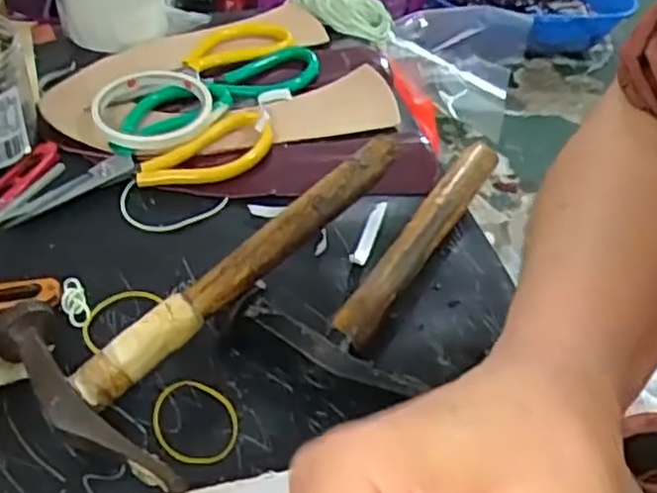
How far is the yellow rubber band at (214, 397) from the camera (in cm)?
35.8
